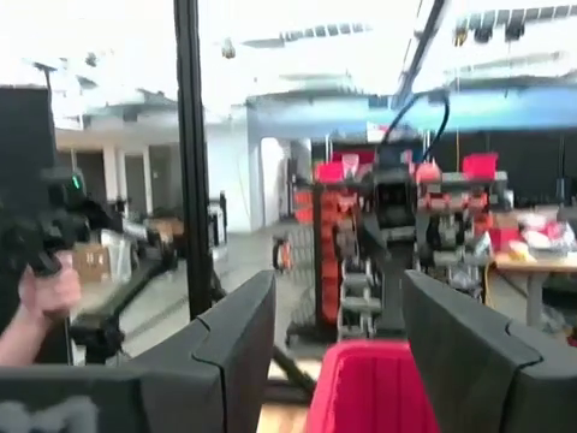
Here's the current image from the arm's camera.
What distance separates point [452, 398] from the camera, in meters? 0.077 meters
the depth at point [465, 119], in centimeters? 444.9 centimeters
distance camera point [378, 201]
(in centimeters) 57.1 centimeters
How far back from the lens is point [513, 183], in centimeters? 414.7 centimeters
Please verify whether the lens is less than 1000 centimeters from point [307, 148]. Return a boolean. true
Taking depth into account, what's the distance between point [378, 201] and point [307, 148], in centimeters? 457.8 centimeters
